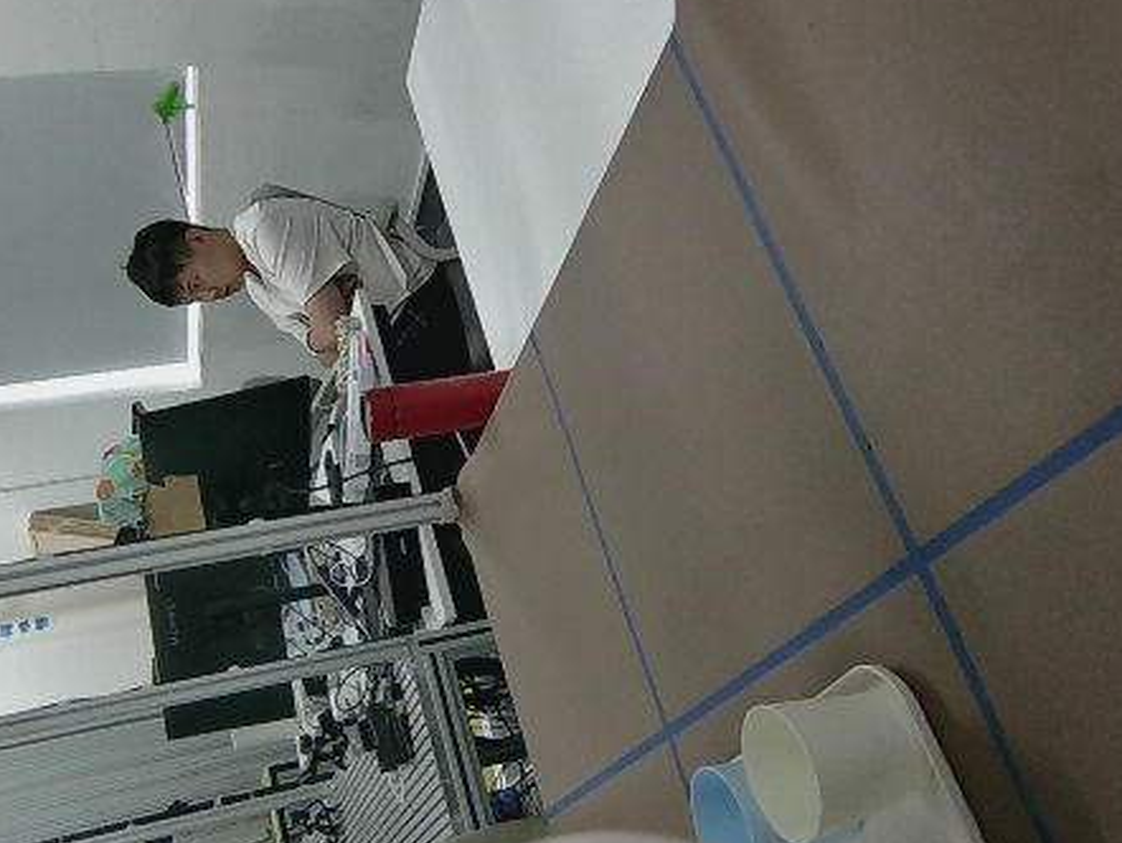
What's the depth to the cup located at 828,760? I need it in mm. Around 624 mm.
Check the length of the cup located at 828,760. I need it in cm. Around 9.6 cm.
